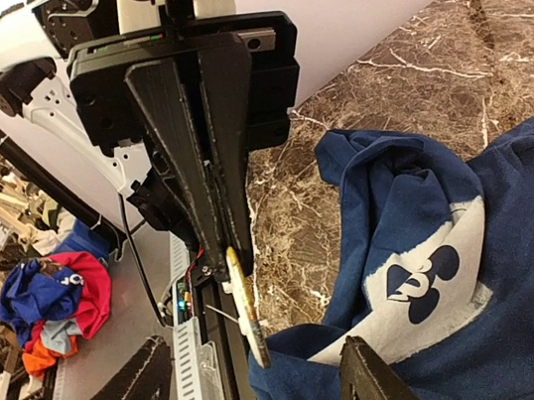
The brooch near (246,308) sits 0.09 meters from the camera.
